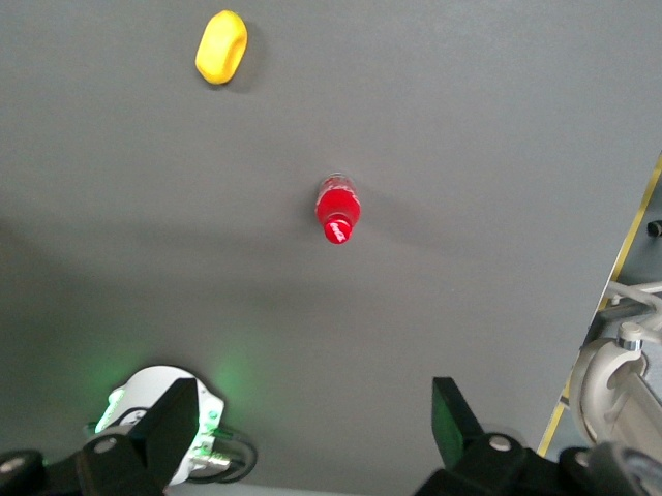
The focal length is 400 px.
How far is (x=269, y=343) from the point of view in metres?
0.645

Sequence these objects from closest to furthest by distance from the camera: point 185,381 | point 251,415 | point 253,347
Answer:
point 185,381 < point 253,347 < point 251,415

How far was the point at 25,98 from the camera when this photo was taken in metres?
0.512

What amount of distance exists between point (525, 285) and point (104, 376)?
703 millimetres

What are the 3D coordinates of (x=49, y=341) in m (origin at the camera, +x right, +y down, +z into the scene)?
(-0.463, 0.151, 0.638)

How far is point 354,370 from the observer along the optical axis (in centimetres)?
66.7

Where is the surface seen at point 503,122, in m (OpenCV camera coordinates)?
(0.224, -0.169, 0.531)

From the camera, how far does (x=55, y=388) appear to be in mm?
669

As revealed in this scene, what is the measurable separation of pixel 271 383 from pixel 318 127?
425 millimetres

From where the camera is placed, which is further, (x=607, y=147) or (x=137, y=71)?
(x=607, y=147)

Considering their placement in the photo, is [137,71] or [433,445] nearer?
[137,71]

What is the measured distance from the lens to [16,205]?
56.0 cm

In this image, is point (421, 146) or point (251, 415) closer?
point (421, 146)

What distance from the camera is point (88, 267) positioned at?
0.595 metres

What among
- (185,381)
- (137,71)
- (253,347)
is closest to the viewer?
(185,381)

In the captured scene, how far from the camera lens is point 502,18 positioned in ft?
1.602

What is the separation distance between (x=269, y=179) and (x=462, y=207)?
10.91 inches

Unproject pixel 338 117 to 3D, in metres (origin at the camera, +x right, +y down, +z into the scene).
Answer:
(0.004, -0.174, 0.526)

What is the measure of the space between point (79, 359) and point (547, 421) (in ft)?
2.682

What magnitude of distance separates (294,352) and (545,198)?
0.449m

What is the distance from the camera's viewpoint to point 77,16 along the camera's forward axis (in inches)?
18.90

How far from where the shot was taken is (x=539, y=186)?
0.563 metres

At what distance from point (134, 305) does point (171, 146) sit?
0.848 ft
